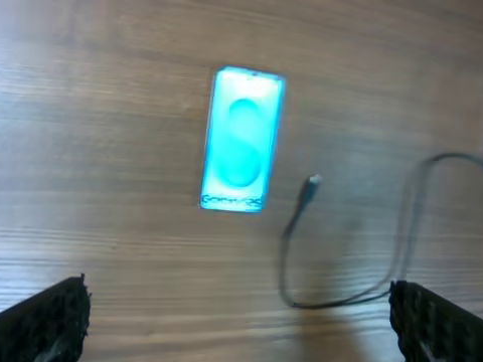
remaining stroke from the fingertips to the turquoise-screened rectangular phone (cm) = 26.2
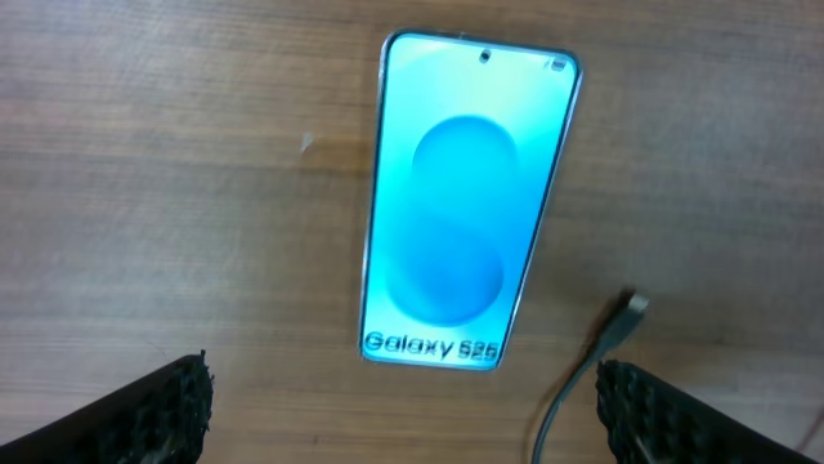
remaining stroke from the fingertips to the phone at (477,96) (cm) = 8.8
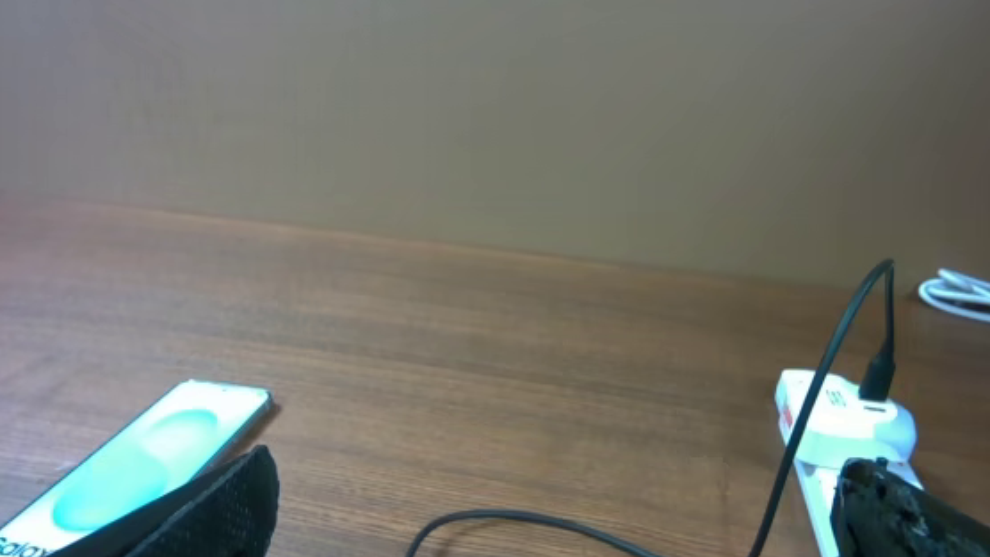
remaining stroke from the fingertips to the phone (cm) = 20.3
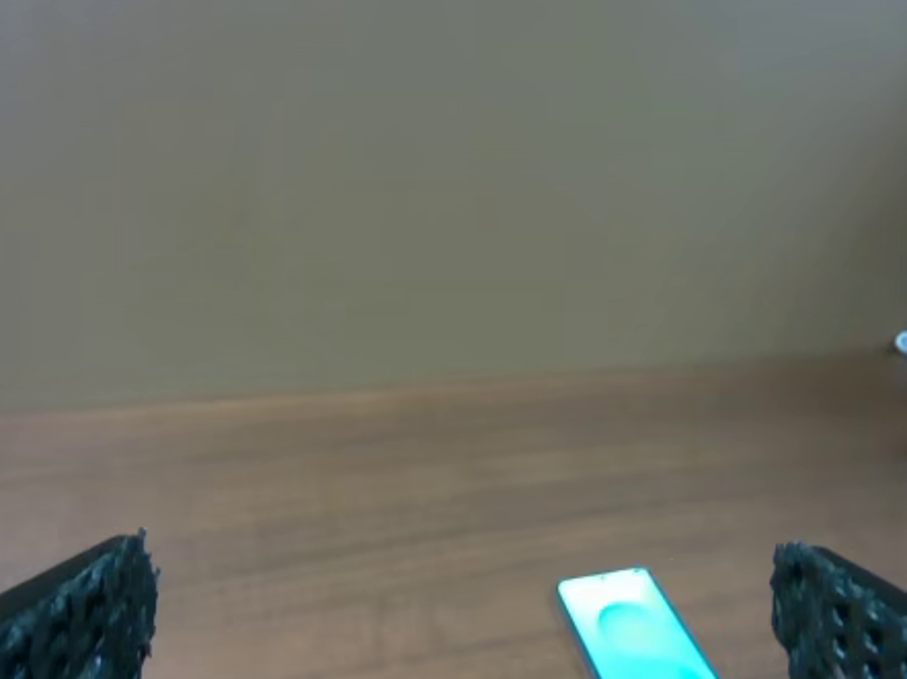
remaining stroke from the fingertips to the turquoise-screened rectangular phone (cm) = 20.2
